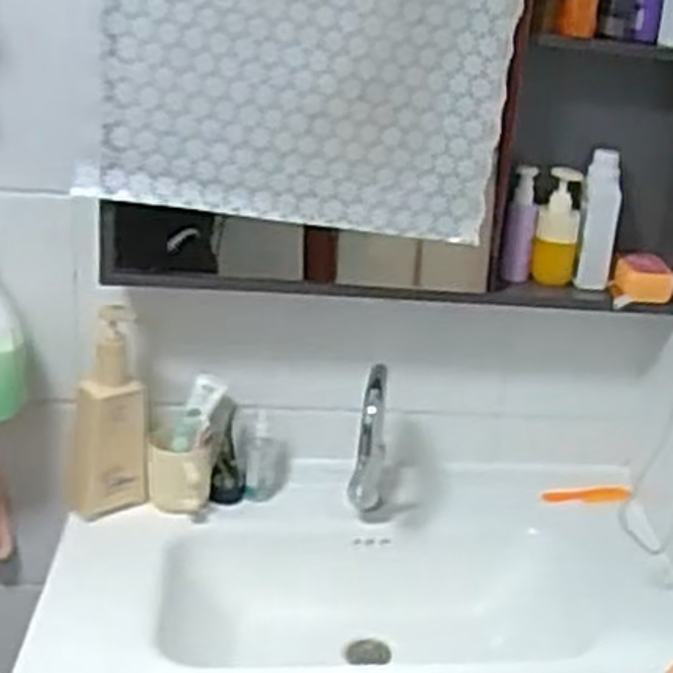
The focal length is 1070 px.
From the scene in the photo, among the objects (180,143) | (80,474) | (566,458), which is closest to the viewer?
(180,143)

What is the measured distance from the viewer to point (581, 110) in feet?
4.46

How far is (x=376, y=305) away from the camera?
1.39 m

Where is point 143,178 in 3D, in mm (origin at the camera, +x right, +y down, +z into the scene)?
(-219, -185, 1304)

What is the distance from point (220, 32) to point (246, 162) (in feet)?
0.49

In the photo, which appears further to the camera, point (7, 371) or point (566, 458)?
point (566, 458)

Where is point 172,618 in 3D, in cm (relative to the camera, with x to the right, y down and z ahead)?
(-20.7, 36.7, 146.8)

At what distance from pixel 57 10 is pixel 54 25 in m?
0.02

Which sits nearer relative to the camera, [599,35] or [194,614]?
[599,35]

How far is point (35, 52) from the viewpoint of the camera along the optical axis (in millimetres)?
1351

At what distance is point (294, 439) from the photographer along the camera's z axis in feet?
5.15

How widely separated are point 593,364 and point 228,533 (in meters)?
0.55

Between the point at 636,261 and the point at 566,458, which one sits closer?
the point at 636,261

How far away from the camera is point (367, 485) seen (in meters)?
1.44

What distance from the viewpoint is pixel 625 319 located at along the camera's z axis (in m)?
1.41

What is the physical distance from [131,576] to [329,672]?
1.245ft

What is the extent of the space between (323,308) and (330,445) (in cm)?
24.6

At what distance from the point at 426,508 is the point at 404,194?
1.512 ft

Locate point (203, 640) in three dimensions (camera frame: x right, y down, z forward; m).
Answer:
(-0.166, 0.396, 1.463)

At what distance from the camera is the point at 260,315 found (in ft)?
4.63

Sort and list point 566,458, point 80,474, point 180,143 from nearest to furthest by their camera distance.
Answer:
1. point 180,143
2. point 80,474
3. point 566,458

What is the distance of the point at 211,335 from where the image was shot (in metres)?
1.45

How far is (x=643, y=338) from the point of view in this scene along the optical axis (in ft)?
4.72
